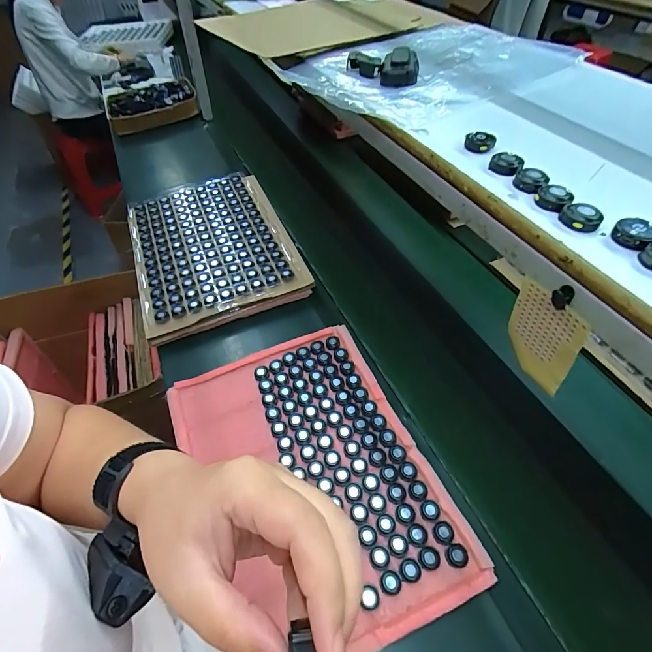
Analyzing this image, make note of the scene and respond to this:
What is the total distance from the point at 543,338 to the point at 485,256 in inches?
27.90

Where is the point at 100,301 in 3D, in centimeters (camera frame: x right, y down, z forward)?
(-74.3, -8.0, 119.4)

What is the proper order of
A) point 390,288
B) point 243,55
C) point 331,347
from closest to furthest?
point 331,347, point 390,288, point 243,55

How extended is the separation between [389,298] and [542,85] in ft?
1.840

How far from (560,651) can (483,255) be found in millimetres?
812

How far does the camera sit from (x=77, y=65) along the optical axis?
6.472 ft

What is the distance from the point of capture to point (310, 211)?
4.493 ft

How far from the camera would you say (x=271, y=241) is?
96.9 centimetres

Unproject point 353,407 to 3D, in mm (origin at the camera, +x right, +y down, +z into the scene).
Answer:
(46, 149, 706)

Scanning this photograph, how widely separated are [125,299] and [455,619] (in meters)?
1.144

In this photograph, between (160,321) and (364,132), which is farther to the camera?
(160,321)

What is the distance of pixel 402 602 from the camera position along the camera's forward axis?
0.532 metres

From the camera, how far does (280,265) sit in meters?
0.902

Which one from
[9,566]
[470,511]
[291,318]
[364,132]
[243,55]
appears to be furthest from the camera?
[243,55]

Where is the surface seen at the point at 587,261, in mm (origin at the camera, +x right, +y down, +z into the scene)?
(207, -52, 319)

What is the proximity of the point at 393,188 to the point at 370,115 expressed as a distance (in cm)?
101.1

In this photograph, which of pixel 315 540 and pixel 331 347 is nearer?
pixel 315 540

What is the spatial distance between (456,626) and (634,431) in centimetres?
49.0

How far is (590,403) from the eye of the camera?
824 millimetres

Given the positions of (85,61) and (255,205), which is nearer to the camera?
(255,205)

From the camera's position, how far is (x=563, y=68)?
597mm

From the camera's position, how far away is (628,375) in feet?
2.615

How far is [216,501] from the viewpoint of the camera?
6.41 inches
